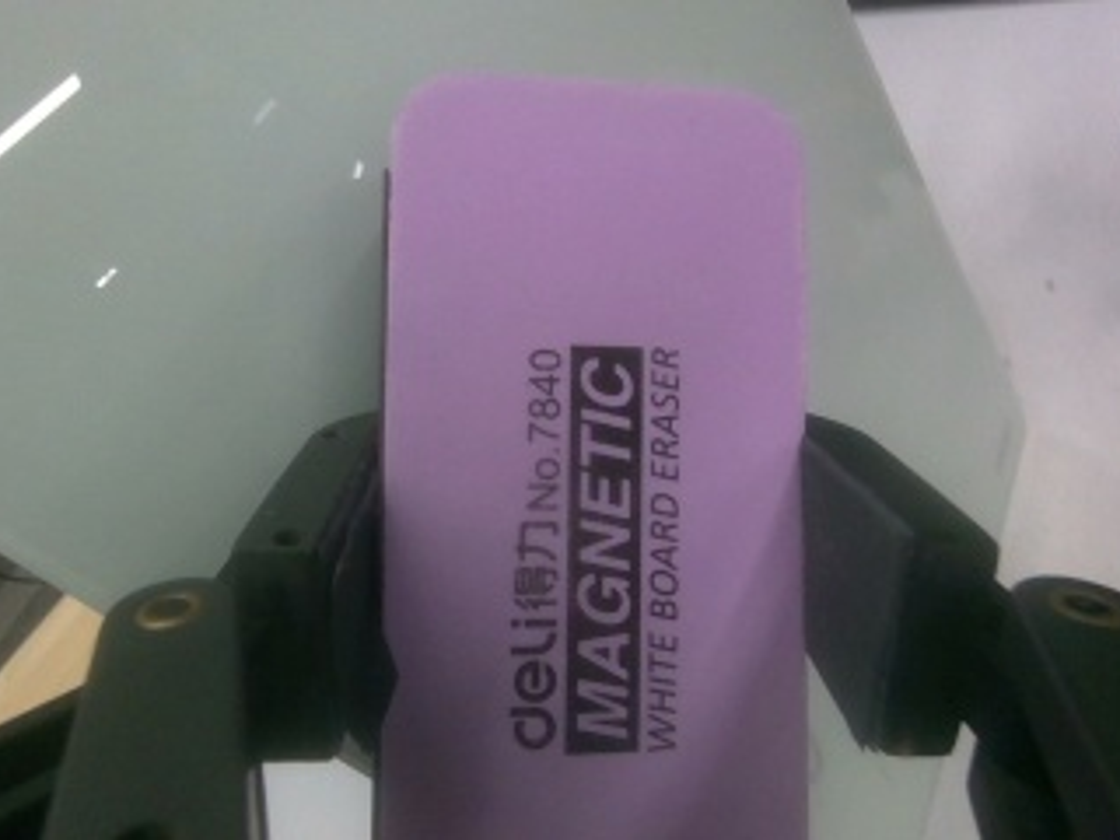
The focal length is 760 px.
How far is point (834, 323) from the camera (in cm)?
18.8
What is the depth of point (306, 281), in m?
0.117
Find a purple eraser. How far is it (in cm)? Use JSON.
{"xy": [596, 376], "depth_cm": 8.0}
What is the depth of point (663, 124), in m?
0.082
